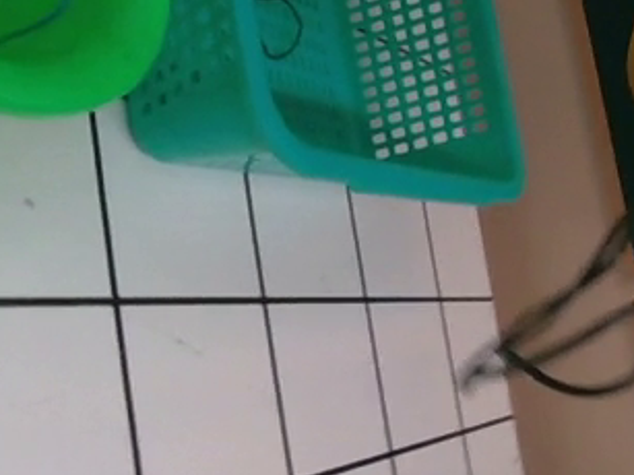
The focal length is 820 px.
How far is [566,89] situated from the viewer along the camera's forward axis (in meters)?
0.719

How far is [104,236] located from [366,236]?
215 millimetres

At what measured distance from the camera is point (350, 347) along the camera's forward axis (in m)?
0.502

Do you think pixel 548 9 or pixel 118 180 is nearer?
pixel 118 180

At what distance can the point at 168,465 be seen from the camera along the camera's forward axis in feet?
1.213

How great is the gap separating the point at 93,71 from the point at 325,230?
0.262m

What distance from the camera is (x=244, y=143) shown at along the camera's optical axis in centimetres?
34.5

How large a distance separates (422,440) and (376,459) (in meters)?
0.058

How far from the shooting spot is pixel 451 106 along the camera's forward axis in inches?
20.93

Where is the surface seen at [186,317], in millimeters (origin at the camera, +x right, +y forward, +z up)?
(-62, 402, -39)

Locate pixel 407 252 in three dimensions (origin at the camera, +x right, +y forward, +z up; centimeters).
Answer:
(6.6, 58.5, -1.2)

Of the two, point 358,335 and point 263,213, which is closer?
point 263,213

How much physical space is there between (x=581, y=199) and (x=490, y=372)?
178 mm

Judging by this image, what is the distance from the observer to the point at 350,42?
56.3 centimetres

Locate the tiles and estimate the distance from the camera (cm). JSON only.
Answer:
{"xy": [385, 354], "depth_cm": 53.2}

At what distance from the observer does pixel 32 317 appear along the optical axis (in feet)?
1.103

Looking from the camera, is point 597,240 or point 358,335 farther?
point 597,240

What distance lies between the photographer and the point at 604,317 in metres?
0.683
